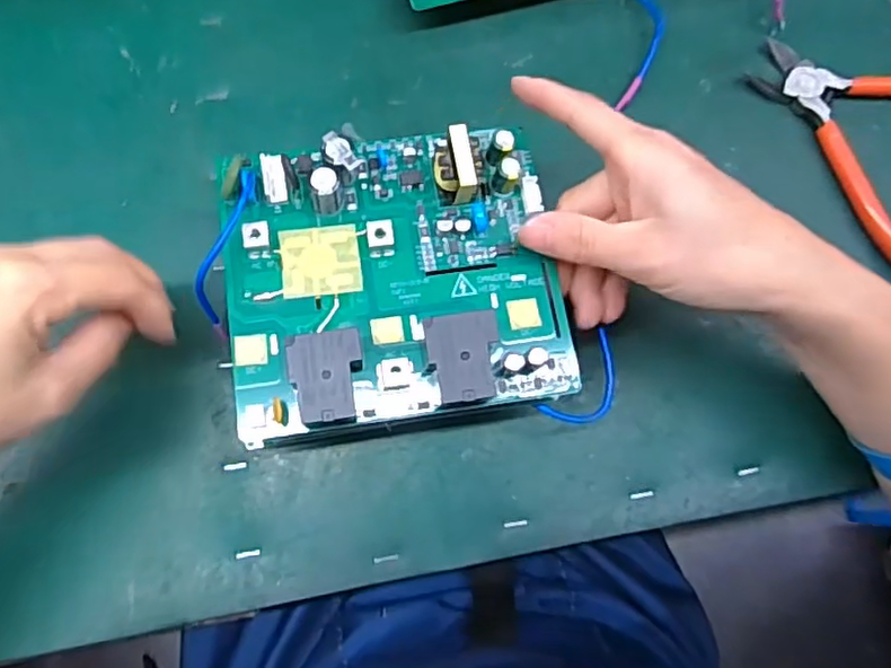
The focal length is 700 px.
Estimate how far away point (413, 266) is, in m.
0.259
